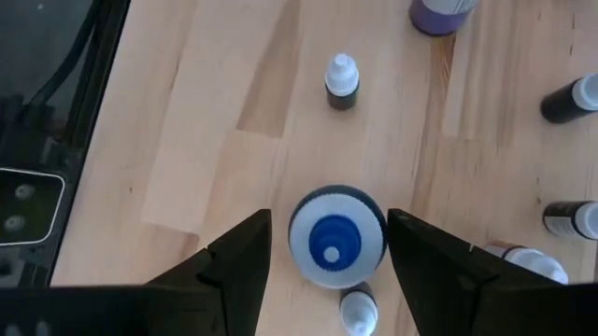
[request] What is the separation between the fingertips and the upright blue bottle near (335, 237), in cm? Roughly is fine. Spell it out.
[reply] two centimetres
